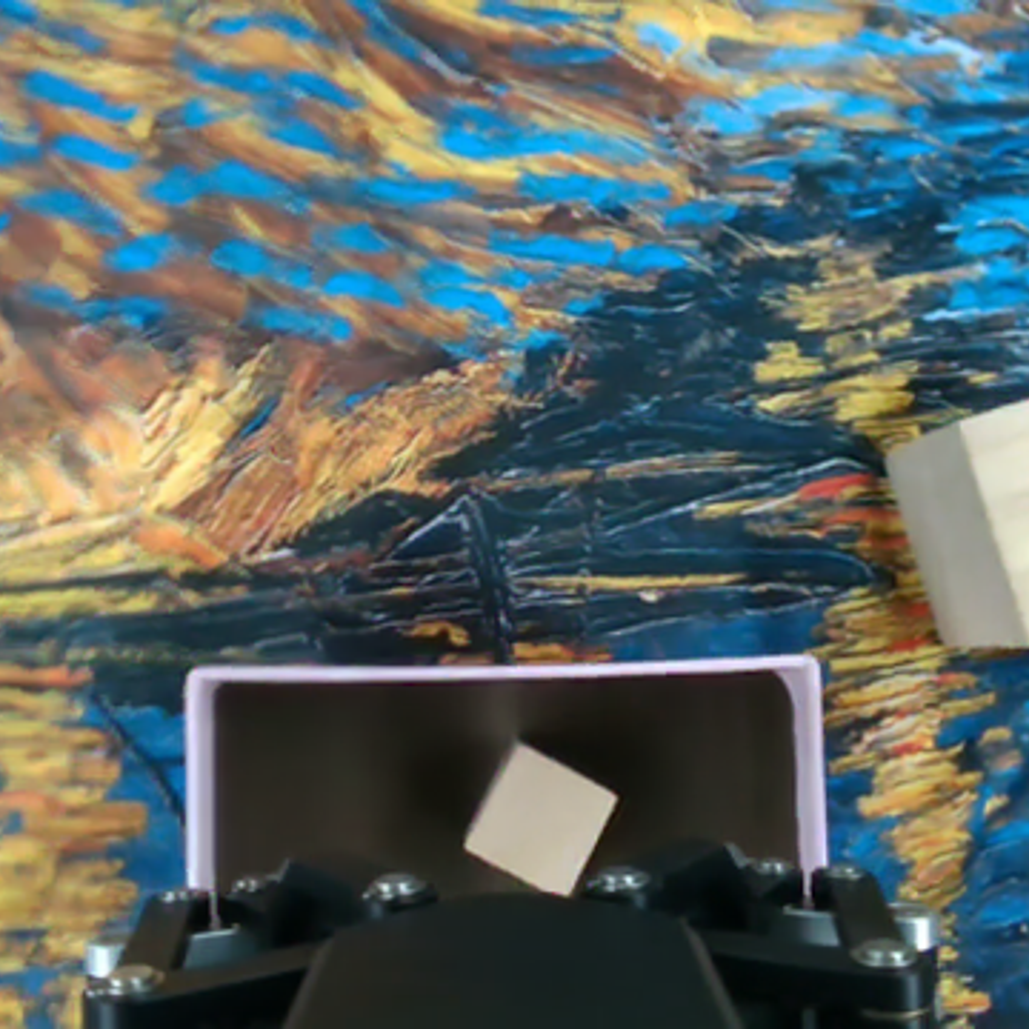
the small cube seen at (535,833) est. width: 1.2 inches
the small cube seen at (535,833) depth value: 13.2 inches
